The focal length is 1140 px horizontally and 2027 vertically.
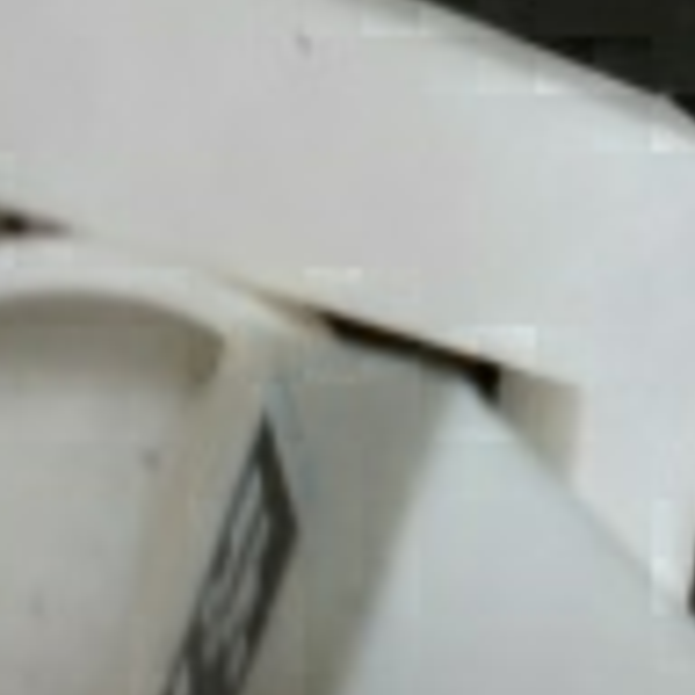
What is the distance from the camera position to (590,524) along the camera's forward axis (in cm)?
7.7

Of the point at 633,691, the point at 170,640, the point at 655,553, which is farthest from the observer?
the point at 655,553

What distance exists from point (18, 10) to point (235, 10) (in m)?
0.022

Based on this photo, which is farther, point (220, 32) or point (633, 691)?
point (220, 32)

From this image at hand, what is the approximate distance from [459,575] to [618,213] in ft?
0.238

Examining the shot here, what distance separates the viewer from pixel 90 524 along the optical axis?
0.517ft

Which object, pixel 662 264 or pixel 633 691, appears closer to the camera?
pixel 633 691

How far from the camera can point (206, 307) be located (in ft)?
0.435

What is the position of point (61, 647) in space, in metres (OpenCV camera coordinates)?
(-0.038, 0.023, 0.160)

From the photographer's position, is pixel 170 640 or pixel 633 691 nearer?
pixel 633 691

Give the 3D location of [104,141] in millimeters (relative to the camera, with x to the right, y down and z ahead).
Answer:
(-26, -12, 127)

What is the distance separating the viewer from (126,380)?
155 mm

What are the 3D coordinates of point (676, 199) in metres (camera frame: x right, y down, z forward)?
(0.042, -0.011, 0.141)

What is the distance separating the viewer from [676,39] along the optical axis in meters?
0.168

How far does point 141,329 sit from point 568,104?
5.8 cm

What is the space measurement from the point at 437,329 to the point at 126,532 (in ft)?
0.158

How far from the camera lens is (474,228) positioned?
136 millimetres

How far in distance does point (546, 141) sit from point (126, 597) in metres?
0.067

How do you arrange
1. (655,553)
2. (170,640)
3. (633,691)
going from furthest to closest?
1. (655,553)
2. (170,640)
3. (633,691)

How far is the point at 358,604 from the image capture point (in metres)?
0.076

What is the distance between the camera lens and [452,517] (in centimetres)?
7.4

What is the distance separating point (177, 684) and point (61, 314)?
0.046 meters

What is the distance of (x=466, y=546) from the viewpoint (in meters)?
0.074
